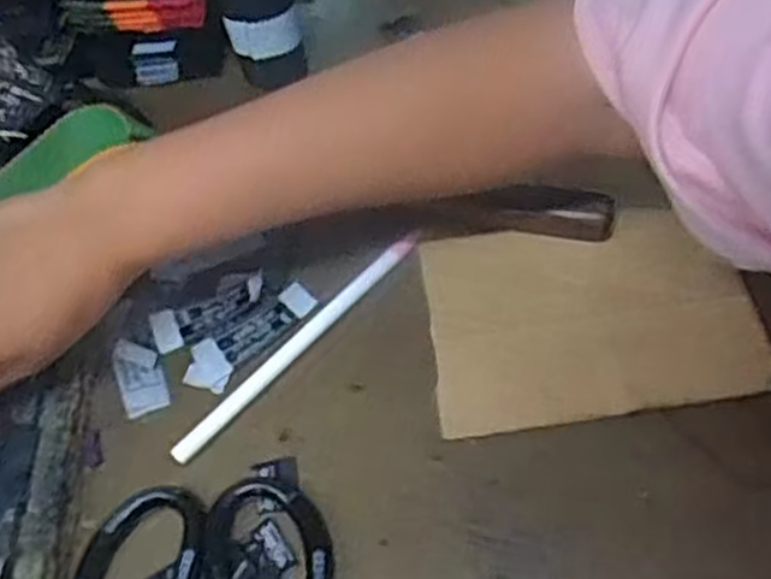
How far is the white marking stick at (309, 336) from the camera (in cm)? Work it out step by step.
Edge pixels: (175, 461), (416, 234)
Actual size ≈ 16.3 cm
Apparent size = √((416 - 175)² + (461 - 234)²) = 331 px
Focal length ≈ 890 px
Depth = focal length × actual size / apparent size = 890 × 16.3 / 331 = 43.8 cm
